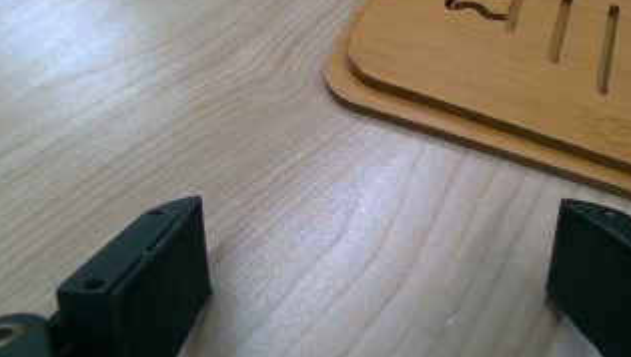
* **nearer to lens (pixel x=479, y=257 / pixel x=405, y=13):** pixel x=479, y=257
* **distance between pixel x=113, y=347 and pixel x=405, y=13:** 5 inches
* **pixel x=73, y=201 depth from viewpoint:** 5 inches
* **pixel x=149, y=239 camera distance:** 3 inches
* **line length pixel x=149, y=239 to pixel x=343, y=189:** 2 inches
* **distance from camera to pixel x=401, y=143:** 5 inches
